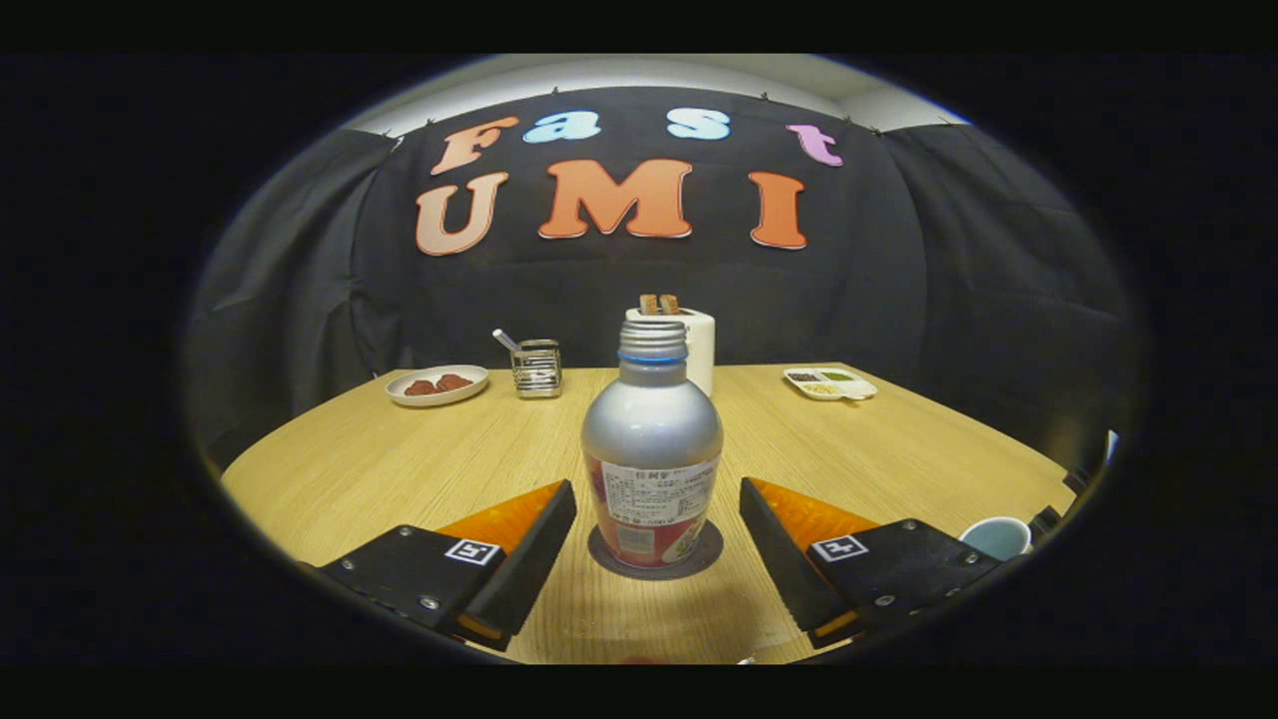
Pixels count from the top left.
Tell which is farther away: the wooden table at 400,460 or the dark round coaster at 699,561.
the wooden table
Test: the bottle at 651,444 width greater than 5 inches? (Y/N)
N
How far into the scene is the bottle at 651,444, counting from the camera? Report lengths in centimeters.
about 14.0 centimeters
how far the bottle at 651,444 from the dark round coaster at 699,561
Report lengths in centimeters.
about 13.3 centimeters
